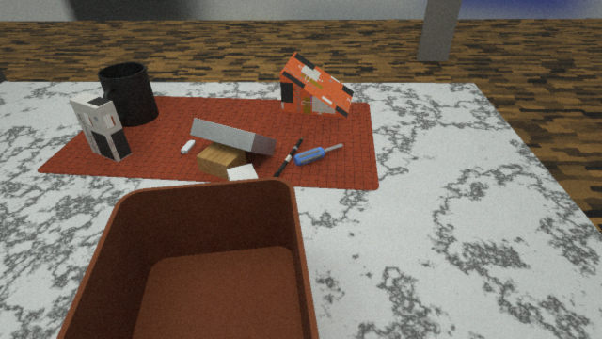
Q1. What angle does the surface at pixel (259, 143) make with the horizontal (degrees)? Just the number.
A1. 90

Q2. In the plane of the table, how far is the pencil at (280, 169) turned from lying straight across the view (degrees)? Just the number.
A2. 69

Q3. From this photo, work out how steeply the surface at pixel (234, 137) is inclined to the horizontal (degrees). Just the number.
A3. 52

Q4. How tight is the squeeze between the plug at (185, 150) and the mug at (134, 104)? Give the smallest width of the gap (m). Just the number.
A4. 0.13

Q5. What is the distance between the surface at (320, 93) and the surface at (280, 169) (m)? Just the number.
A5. 0.24

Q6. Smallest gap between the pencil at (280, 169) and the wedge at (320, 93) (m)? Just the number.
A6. 0.09

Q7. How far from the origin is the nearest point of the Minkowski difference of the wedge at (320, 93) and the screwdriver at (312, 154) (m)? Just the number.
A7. 0.12

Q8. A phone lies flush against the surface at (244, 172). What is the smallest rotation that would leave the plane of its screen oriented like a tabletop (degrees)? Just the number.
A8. 0

